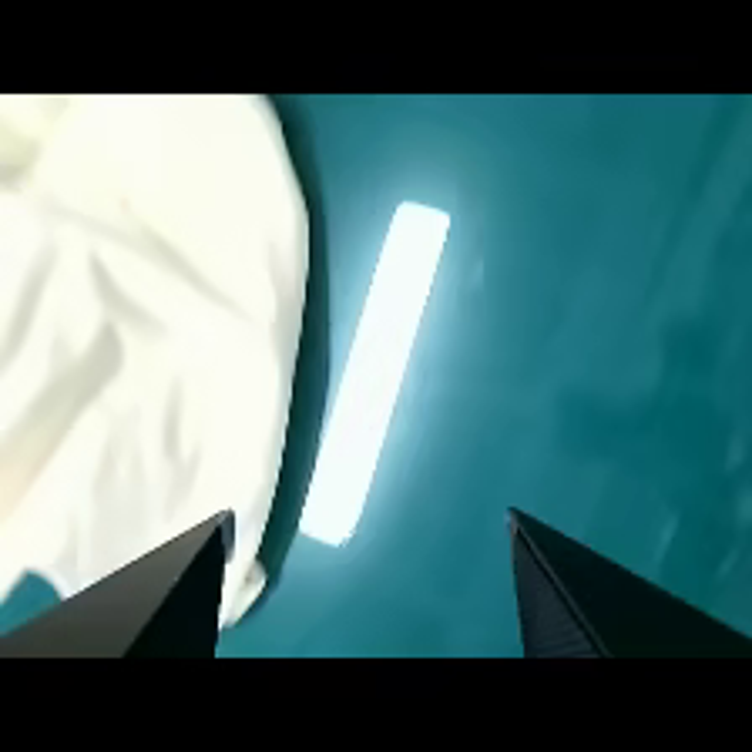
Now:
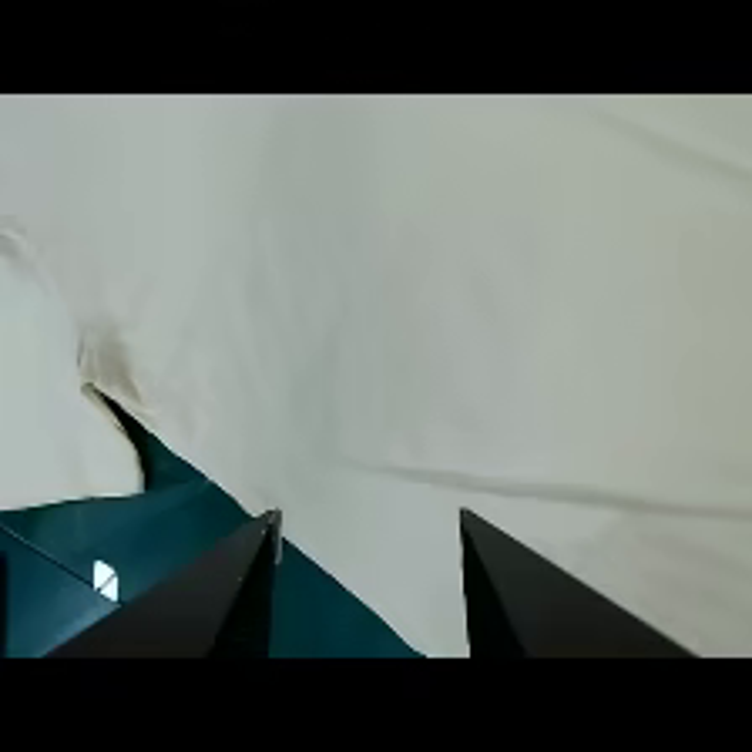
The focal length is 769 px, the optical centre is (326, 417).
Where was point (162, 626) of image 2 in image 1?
on the gripper
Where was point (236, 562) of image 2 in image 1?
on the gripper
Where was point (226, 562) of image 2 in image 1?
on the gripper
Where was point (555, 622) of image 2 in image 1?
on the gripper
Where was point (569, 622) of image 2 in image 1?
on the gripper
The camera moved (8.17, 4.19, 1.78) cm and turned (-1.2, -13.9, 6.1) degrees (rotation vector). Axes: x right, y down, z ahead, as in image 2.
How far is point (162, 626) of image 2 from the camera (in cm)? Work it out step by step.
In image 1: it moves with the camera, so can't triangulate
Depth ≈ 11.3 cm
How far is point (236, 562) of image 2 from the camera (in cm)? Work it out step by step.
In image 1: it moves with the camera, so can't triangulate
Depth ≈ 13.8 cm
